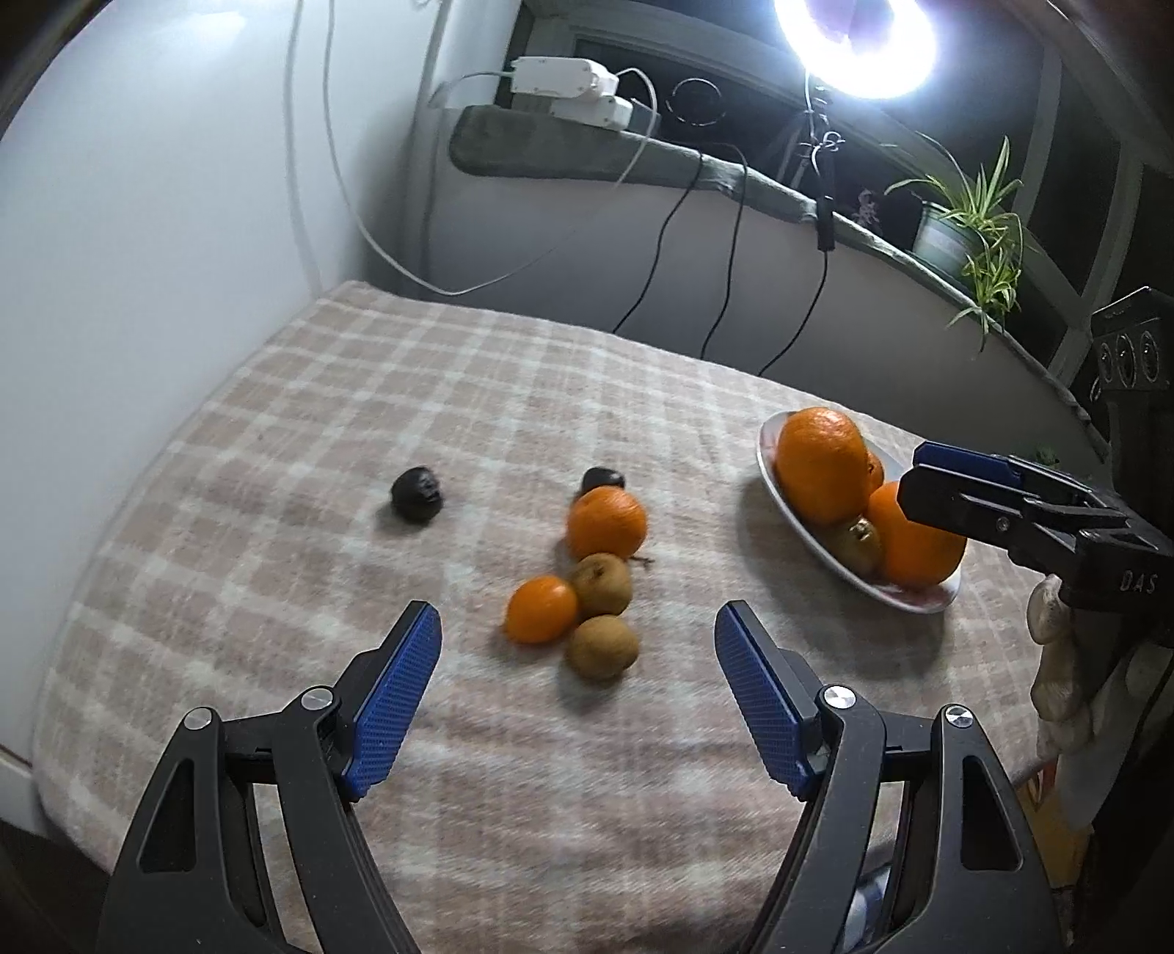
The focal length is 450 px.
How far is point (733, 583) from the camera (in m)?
0.214
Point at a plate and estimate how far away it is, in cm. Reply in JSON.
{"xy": [814, 547], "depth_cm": 20.4}
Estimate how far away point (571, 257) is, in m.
0.476
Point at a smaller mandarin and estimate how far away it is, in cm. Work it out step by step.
Location: (541, 610)
Edge pixels: (505, 610), (579, 610)
Size in the image = 579 − 505 = 74 px
Real size ≈ 2.8 cm
Depth = focal length × real size / size in the image = 450 × 2.8 / 74 = 17.0 cm
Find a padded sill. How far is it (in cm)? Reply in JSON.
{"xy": [660, 157], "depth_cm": 38.9}
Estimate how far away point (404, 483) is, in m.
0.194
